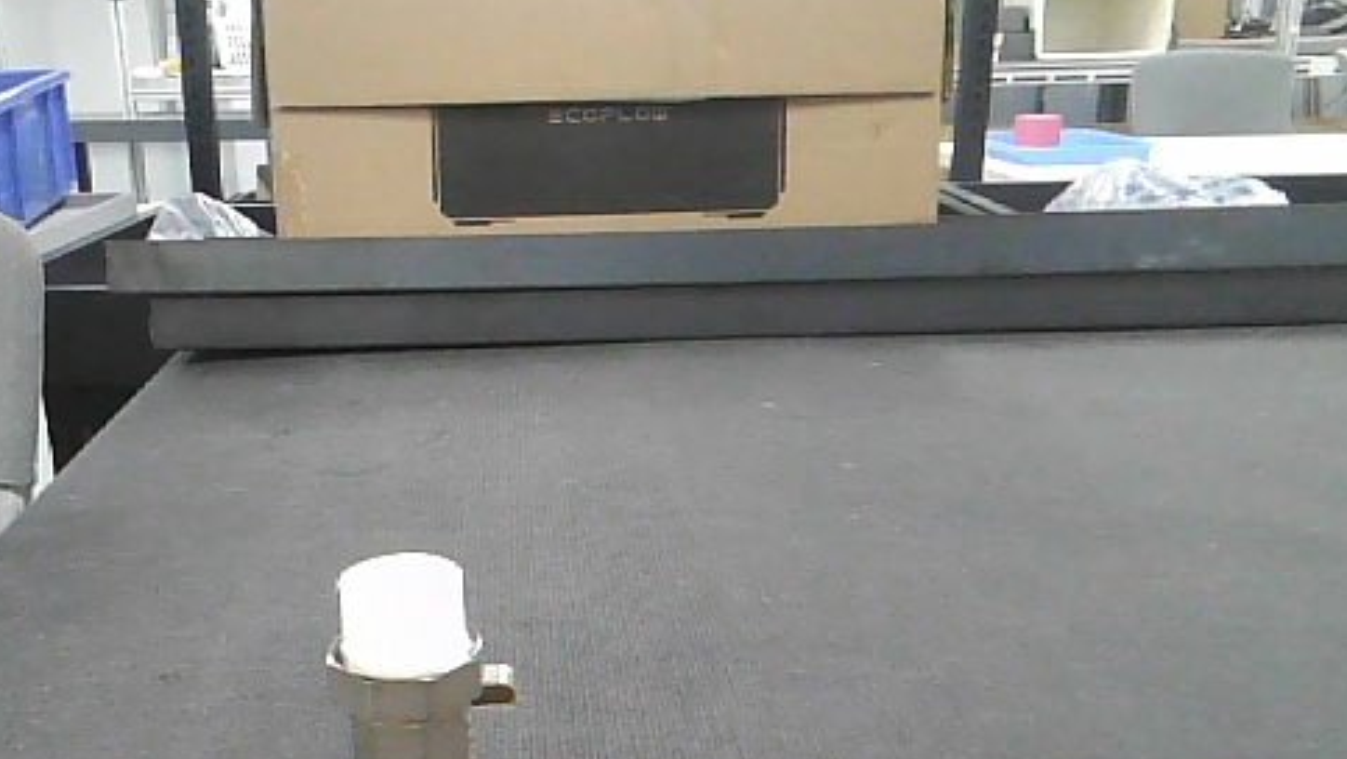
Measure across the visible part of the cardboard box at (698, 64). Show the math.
True size ~ 46.2 cm
Opposite edges: (260, 72), (941, 60)
Size in the image = sqrt((941 - 260)**2 + (72 - 60)**2) = 681 px
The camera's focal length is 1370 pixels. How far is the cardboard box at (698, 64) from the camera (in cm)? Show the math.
Depth = focal length * true size / size in the image = 1370 * 46.2 / 681 = 92.9 cm
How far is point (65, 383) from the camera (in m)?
1.40
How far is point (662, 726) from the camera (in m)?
0.46
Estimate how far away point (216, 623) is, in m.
0.56
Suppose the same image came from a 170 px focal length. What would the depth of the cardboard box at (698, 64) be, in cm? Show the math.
Depth = focal length * true size / size in the image = 170 * 46.2 / 681 = 11.5 cm
